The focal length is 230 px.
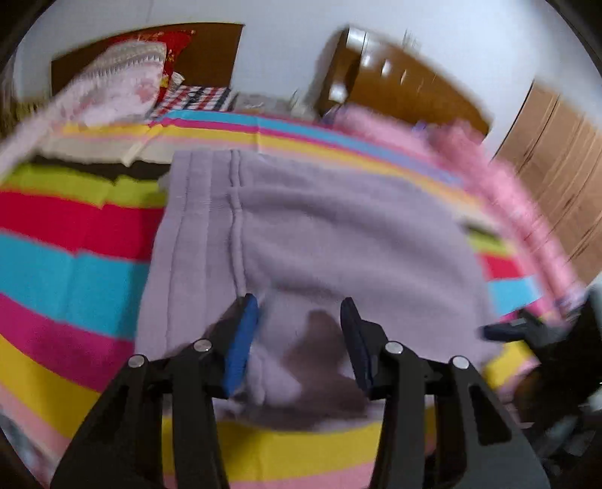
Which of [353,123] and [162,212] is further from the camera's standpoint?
[353,123]

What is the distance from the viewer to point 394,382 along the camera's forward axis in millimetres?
60

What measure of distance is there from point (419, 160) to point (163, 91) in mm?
1173

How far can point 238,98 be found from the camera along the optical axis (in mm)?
1185

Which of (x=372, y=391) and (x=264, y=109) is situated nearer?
(x=372, y=391)

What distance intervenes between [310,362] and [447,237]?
184 mm

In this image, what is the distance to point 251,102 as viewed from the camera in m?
1.179

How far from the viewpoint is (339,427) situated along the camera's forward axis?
97 millimetres

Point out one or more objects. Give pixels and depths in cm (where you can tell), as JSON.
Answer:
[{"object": "striped bedspread", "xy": [71, 259]}, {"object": "wooden headboard", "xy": [394, 82], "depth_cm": 126.2}, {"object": "floral quilt", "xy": [113, 90]}, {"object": "lilac pants", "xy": [312, 233], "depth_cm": 15.3}, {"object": "pink duvet", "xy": [508, 181]}]

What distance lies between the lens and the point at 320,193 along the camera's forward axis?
0.165 m

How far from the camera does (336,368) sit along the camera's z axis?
108 mm

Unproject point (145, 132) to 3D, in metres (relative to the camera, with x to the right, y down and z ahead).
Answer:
(-0.256, -0.193, 0.290)

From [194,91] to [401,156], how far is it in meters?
1.218

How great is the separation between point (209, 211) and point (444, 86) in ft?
7.298

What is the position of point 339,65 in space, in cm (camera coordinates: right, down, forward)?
(26.2, -122.2, 118.0)

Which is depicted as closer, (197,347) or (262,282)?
(197,347)

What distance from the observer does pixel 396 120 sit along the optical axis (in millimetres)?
1485

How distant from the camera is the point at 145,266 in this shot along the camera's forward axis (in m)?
0.156
